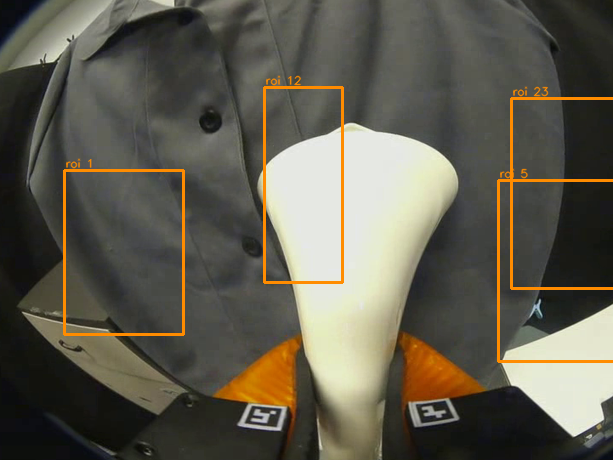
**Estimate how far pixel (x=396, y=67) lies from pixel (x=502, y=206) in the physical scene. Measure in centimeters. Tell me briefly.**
As the crow flies, pixel (x=502, y=206) to pixel (x=396, y=67) is 11 centimeters.

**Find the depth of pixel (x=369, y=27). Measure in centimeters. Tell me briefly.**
Pixel (x=369, y=27) sits 12 centimeters from the camera.

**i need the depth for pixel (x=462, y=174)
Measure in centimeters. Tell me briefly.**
Pixel (x=462, y=174) lies at roughly 13 centimeters from the camera.

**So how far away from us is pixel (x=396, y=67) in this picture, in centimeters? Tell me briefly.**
The distance from the camera to pixel (x=396, y=67) is 12 centimeters.

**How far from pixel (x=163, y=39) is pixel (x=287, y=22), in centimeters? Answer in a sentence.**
Measured point to point, pixel (x=287, y=22) and pixel (x=163, y=39) are 9 centimeters apart.

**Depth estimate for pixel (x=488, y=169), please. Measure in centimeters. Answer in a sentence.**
Relative to the camera, pixel (x=488, y=169) sits at a depth of 13 centimeters.

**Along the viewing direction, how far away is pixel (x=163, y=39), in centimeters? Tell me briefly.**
Pixel (x=163, y=39) lies at roughly 12 centimeters from the camera.

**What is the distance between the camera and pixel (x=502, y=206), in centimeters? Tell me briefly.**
From the lens, pixel (x=502, y=206) is about 13 centimeters away.

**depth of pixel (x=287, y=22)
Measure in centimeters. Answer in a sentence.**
From the look of it, pixel (x=287, y=22) is 12 centimeters from the camera.

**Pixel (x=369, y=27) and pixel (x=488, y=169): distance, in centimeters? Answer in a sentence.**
Pixel (x=488, y=169) lies at a distance from pixel (x=369, y=27) of about 12 centimeters.

